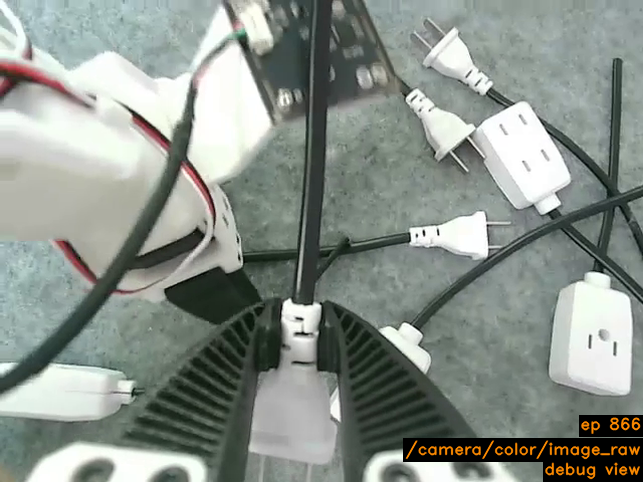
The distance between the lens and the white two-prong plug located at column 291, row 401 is 12.7cm.
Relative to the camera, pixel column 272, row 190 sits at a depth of 24.4cm.
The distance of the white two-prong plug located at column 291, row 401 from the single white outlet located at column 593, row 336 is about 15.9cm.
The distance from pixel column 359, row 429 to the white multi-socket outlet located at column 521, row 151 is 18.9cm.
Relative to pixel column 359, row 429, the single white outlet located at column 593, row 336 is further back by 12.7cm.
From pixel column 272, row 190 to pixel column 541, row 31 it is 18.4cm.
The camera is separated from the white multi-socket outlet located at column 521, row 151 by 23.0cm.
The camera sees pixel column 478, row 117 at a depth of 25.6cm.
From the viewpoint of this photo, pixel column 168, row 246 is 14.2cm away.
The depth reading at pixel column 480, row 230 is 22.9cm.
